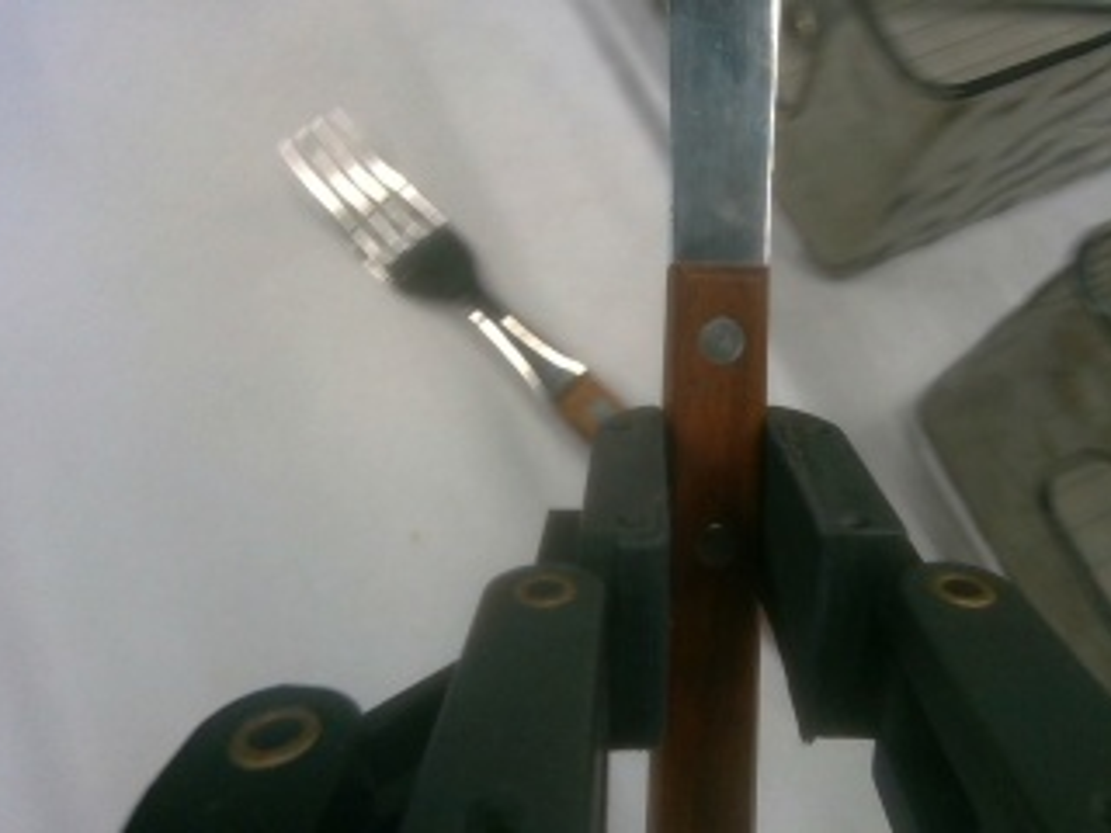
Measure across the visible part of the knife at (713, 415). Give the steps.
Physical size: about 1.1 cm
Opposite edges: (667, 415), (761, 417)
Apparent size = sqrt((761 - 667)^2 + (417 - 415)^2) = 94 px
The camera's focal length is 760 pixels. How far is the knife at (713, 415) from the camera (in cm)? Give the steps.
Distance from the camera = focal length * physical size / apparent size = 760 * 1.1 / 94 = 8.9 cm
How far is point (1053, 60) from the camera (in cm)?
15.3
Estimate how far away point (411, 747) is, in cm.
6.1
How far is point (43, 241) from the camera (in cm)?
20.9
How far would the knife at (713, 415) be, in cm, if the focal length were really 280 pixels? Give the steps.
Distance from the camera = focal length * physical size / apparent size = 280 * 1.1 / 94 = 3.3 cm
